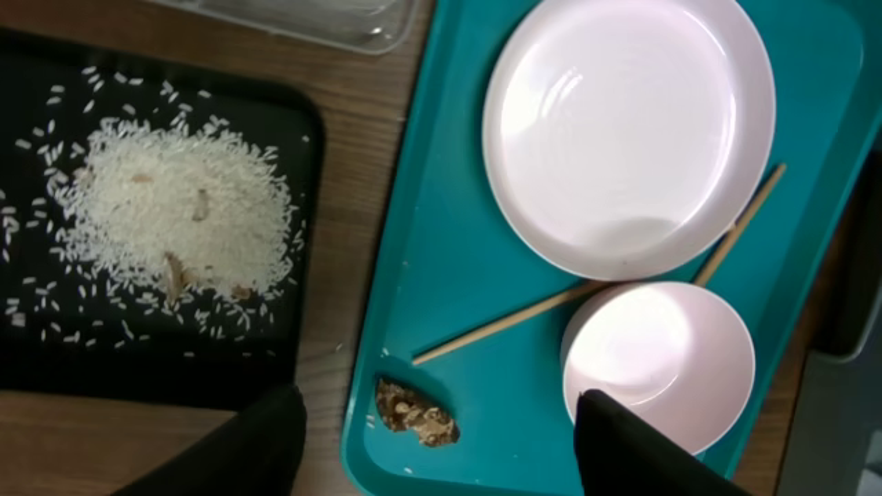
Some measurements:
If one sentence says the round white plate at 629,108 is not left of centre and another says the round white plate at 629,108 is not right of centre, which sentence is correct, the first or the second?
the first
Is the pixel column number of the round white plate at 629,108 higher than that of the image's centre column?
yes
